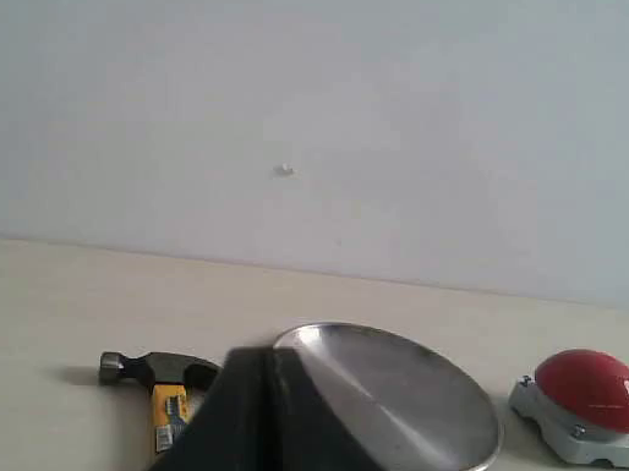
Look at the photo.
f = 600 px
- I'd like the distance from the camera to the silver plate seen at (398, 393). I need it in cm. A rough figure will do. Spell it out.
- Fifty-three centimetres
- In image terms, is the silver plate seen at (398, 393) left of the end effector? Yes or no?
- No
